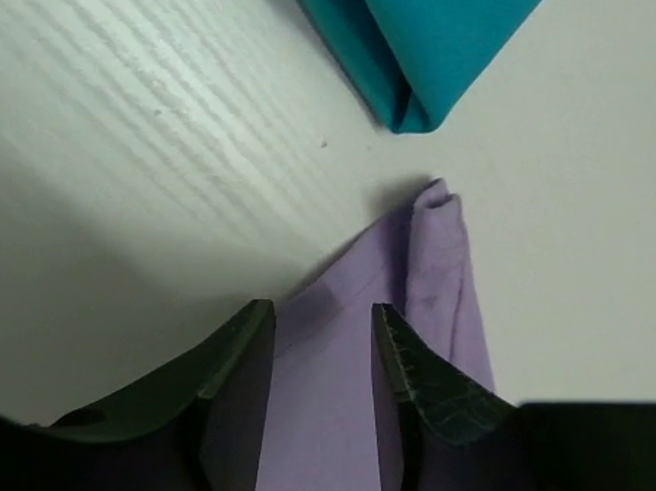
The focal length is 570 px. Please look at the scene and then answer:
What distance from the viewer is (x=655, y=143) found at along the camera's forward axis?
0.238 m

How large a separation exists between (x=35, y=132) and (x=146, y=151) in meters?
0.022

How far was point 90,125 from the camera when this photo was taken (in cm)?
12.2

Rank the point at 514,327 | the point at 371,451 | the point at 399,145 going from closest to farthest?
the point at 399,145
the point at 371,451
the point at 514,327

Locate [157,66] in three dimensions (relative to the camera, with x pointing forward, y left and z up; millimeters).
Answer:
(127, 37, 40)

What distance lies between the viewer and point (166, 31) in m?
0.125

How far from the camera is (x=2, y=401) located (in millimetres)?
126

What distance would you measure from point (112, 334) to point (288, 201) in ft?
0.180

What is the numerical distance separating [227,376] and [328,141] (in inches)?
3.15

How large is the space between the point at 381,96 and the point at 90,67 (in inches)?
2.78

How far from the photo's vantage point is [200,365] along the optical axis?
9.9 cm

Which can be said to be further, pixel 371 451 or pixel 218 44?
pixel 371 451

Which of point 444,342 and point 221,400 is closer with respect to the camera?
point 221,400

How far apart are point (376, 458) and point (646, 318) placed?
163 millimetres

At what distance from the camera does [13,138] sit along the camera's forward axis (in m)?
0.116

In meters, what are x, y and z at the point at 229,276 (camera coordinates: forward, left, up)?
(0.148, 0.025, -0.008)

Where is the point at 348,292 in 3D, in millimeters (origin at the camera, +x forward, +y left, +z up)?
(171, -6, -14)

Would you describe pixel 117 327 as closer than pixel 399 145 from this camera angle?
Yes

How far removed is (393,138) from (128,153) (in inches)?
2.92

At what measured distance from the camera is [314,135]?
0.151 meters

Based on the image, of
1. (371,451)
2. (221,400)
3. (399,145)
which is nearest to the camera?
(221,400)

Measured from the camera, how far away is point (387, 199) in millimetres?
170

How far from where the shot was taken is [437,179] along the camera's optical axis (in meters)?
0.177
